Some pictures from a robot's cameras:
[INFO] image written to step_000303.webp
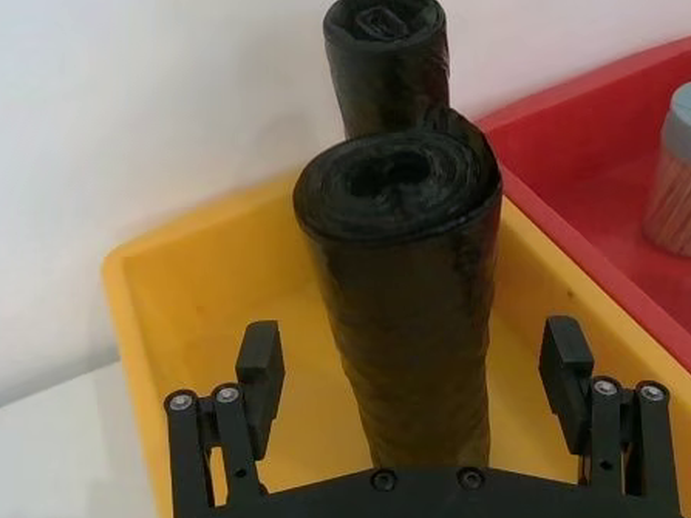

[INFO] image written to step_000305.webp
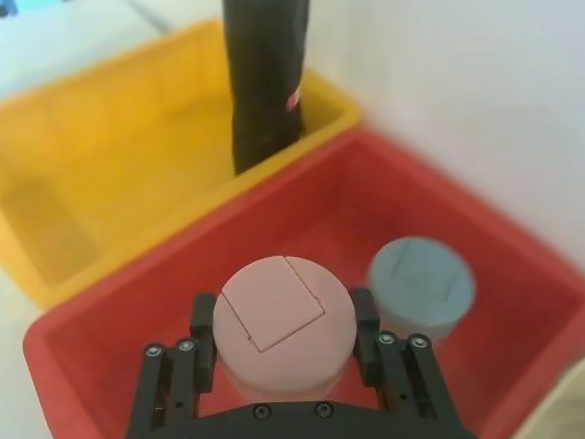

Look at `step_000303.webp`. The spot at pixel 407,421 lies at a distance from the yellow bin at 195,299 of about eighteen centimetres.
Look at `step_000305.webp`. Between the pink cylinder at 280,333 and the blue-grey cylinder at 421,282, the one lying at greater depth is the blue-grey cylinder.
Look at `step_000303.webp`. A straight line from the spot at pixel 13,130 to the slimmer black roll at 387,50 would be eighteen centimetres long.
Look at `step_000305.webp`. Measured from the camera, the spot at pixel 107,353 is twenty-five centimetres away.
